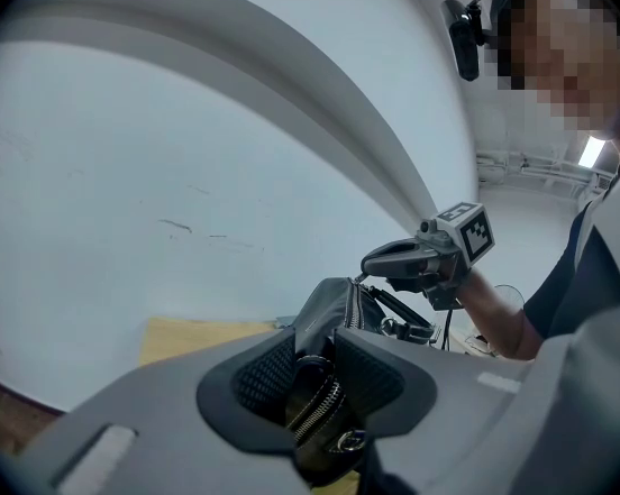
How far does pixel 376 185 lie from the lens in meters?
0.710

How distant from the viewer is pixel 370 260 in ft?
0.771

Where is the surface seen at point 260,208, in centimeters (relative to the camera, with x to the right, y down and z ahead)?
(-13.9, -11.0, 45.5)

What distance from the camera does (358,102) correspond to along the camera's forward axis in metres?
0.389

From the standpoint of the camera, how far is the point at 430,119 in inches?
20.45

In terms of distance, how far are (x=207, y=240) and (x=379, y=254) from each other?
398 mm

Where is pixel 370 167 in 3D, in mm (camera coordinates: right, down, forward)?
(254, -340, 660)

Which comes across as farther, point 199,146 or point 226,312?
point 226,312

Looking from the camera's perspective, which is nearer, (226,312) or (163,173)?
(163,173)

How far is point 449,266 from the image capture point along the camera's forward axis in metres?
0.196

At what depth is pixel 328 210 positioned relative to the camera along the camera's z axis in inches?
23.31

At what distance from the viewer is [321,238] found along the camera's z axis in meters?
0.605

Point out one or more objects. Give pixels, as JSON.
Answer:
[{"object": "bag", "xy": [326, 313]}]

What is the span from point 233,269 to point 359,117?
604 millimetres

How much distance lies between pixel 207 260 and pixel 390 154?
719mm

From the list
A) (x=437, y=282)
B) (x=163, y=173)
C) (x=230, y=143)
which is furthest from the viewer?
(x=230, y=143)

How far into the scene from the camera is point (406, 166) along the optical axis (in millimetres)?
599

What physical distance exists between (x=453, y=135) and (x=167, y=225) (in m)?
1.235
